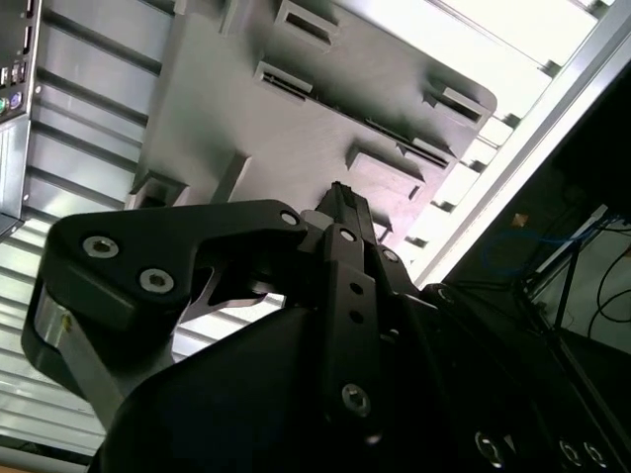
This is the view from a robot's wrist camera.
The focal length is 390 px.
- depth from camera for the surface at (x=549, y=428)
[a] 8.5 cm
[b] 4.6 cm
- a
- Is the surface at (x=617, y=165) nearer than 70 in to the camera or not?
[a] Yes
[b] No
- a
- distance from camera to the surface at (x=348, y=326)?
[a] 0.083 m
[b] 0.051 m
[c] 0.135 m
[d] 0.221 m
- a
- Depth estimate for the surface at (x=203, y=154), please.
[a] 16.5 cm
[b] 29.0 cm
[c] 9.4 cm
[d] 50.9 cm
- b
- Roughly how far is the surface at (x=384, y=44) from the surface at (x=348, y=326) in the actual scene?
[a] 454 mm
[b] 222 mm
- b
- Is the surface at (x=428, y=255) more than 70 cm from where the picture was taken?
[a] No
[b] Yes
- a
